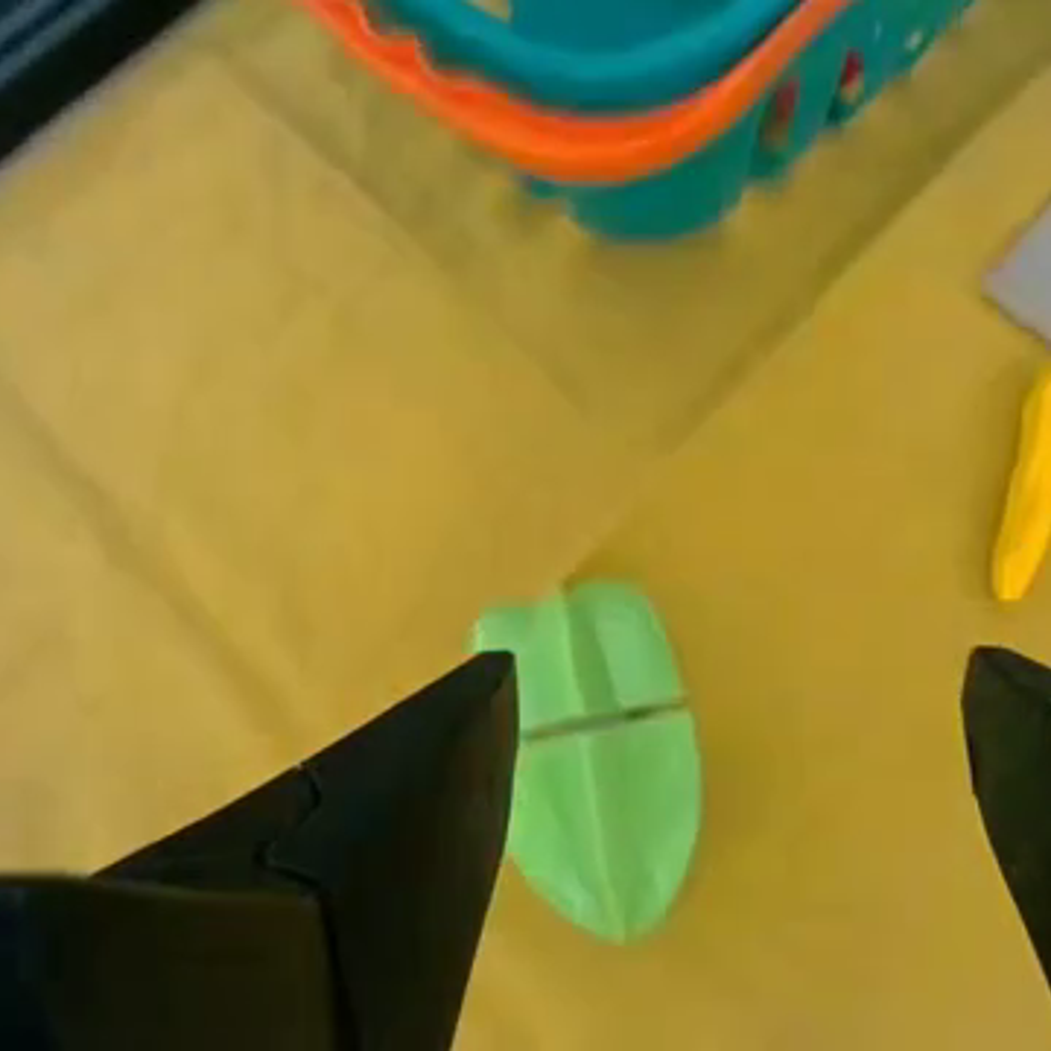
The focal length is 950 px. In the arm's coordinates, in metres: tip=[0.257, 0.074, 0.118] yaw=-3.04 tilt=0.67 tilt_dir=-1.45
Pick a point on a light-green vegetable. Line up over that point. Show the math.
Light-green vegetable: pixel (599, 751)
Going straight down, the gripper lands at: (689, 770)
Error right in the picture ≈ -0.019 m
Error up in the picture ≈ 0.004 m
Picture right, in the arm's axes = (cos(yaw), sin(yaw)) = (cos(-3.04), sin(-3.04)) = (-0.995, -0.101)
Picture up, in the arm's axes = (-sin(yaw), cos(yaw)) = (0.101, -0.995)
Move = error right · picture right + error up · picture up = -0.019 · (-0.995, -0.101) + 0.004 · (0.101, -0.995) = (0.019, -0.002) m
Target = tip + move = (0.257, 0.074) + (0.019, -0.002) = (0.276, 0.072) m
Length of the move = √(0.019² + (-0.002)²) = 0.019 m
Lined up before the move (within 0.02 m)? 0.019 < 0.02, so yes
